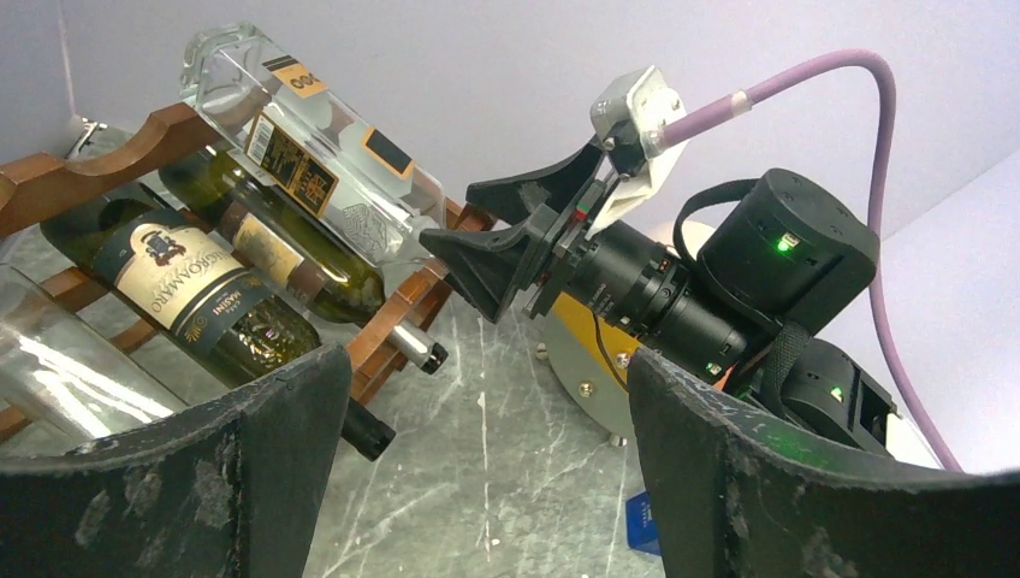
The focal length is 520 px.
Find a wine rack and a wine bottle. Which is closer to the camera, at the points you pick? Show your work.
Wine rack: pixel (47, 183), depth ≈ 29.6 cm
Wine bottle: pixel (125, 237), depth ≈ 35.9 cm
Compare the depths: 29.6 < 35.9
Closer: wine rack
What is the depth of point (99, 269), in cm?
36.4
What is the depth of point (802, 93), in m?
0.673
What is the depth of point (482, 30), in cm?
59.3
